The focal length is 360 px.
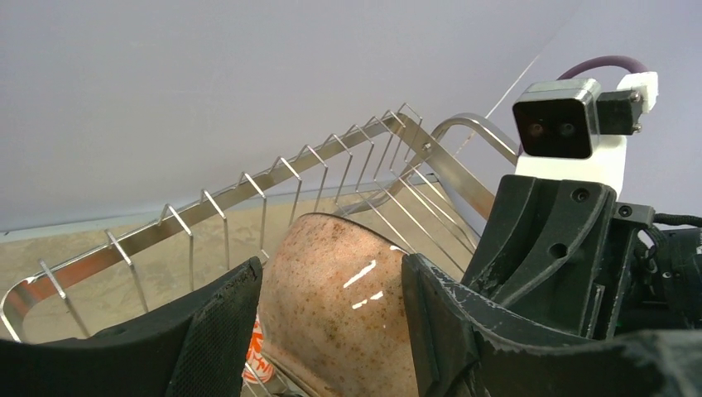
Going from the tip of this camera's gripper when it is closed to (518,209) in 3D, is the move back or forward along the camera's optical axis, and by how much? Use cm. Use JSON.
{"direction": "forward", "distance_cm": 4.8}

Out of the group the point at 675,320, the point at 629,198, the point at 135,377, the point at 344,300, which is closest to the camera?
the point at 135,377

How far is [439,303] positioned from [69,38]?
458mm

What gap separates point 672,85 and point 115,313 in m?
0.908

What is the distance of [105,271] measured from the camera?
0.527 metres

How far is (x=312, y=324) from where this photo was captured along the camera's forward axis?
15.2cm

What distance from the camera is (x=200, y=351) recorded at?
0.287ft

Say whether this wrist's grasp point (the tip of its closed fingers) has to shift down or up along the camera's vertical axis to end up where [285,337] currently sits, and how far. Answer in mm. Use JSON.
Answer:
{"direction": "down", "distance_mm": 37}

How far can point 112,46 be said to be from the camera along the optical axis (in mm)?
385

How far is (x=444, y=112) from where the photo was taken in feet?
2.463

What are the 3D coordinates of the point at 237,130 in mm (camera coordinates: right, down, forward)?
(-185, -112, 552)

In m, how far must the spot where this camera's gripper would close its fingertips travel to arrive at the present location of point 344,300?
0.017

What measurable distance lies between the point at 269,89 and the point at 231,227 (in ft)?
0.874

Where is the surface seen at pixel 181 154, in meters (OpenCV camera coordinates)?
(-0.269, -0.074, 0.544)

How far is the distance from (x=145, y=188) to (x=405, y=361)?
563mm

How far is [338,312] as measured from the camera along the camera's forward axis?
149 millimetres

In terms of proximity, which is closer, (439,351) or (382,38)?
(439,351)

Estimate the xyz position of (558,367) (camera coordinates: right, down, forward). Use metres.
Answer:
(0.027, 0.022, 0.046)

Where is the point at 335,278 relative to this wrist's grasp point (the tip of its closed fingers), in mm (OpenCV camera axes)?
(-1, 8, 6)

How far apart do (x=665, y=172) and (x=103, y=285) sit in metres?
0.891

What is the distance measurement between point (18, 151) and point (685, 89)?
93.6 cm

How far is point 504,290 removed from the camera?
0.548 feet

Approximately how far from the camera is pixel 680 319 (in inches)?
8.11

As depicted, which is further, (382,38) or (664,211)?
(664,211)

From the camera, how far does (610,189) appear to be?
17.9 cm

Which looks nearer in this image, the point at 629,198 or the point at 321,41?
the point at 321,41

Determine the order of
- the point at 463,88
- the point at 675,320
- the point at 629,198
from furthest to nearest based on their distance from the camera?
the point at 463,88 → the point at 629,198 → the point at 675,320
